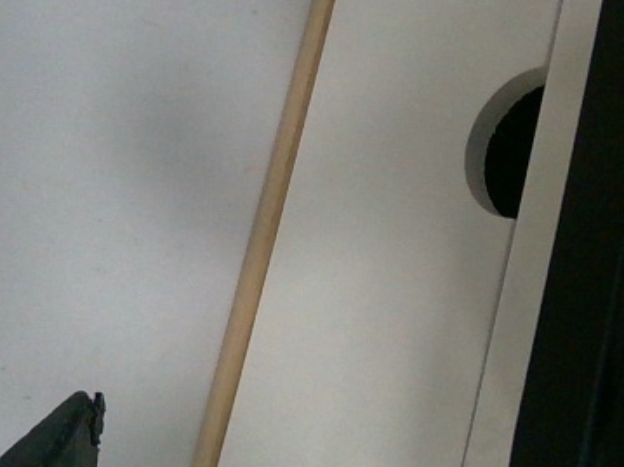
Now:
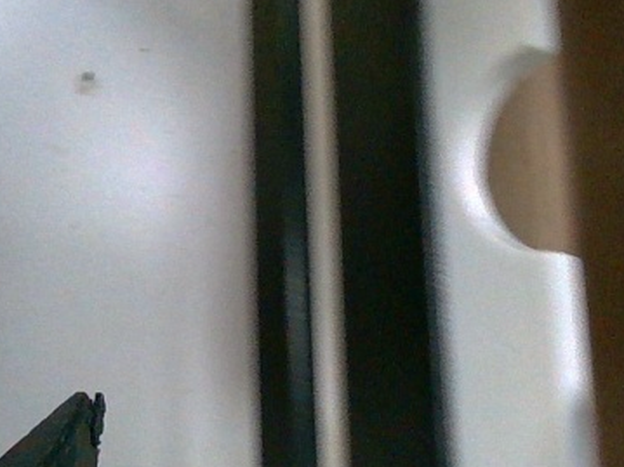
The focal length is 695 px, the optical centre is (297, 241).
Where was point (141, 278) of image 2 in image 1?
[65, 106]
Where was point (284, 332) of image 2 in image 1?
moved
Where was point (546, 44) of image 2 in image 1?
moved
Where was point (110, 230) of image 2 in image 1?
[38, 31]
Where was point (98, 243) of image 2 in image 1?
[15, 42]
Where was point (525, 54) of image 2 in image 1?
moved
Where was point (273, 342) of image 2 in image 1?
moved
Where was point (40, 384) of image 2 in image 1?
out of view
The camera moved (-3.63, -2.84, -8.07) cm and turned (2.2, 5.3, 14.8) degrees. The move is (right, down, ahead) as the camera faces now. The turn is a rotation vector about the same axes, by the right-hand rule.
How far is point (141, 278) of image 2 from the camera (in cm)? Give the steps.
In image 1: (65, 106)
Lens distortion: small
Corrected for the turn = (65, 106) rotated by (-2.2, -5.3, -14.8) degrees = (-32, 203)
Shift in x = -32 - 141 = -173 px
Pixels from centre = -32 - 297 = -329 px
Depth = (focal length * move right - pixels from centre * move ahead) / shift = (695 * (-3.63) - (-329) * (-8.07)) / (-173) = (-2522.85 - 2655.03) / (-173) = -5177.88 / (-173) = 29.9 cm
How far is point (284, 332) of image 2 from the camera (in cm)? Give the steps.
In image 1: it moved, so can't triangulate
Depth ≈ 12.9 cm
